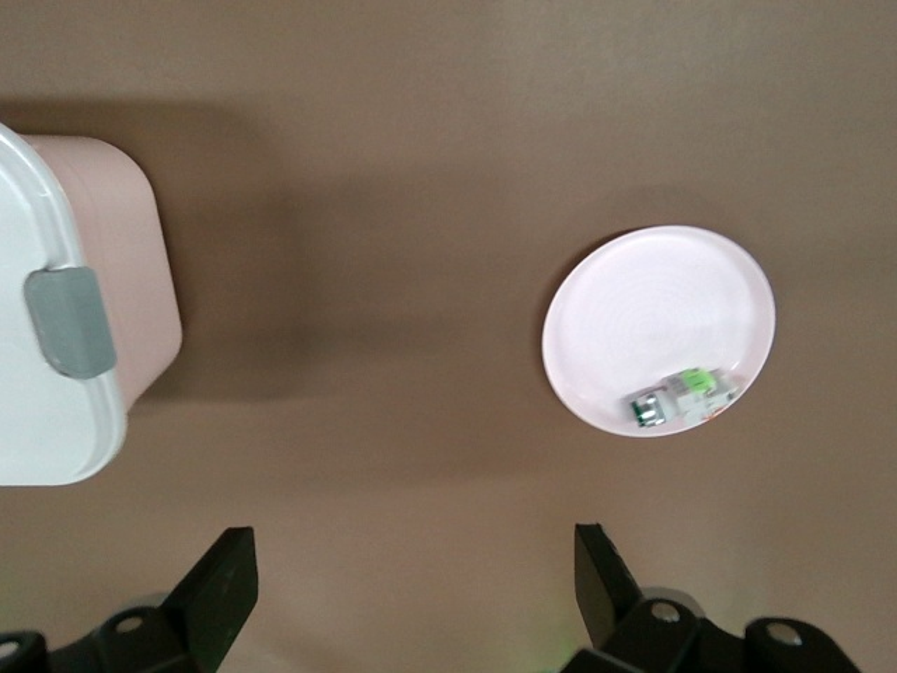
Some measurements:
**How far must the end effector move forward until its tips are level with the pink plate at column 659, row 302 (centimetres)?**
28.5

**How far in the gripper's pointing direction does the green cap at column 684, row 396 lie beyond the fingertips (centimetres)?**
27.3

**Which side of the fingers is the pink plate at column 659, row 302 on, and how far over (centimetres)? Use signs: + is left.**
-18.3

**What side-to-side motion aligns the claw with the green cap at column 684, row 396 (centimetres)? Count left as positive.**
-20.3

